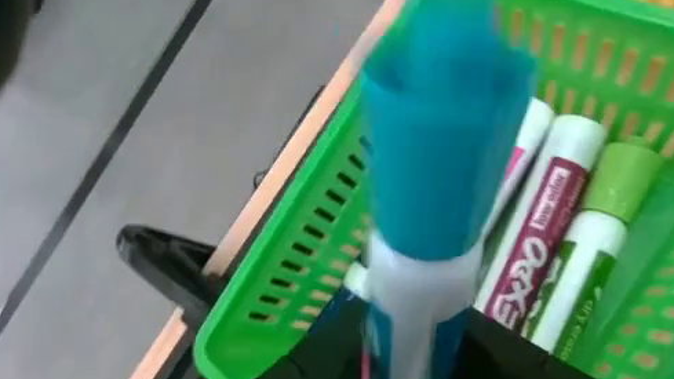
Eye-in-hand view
<question>How much is the width of the green cap at [629, 166] (mm)? A rough figure will do. Answer in JSON.</question>
<answer>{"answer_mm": 16}</answer>
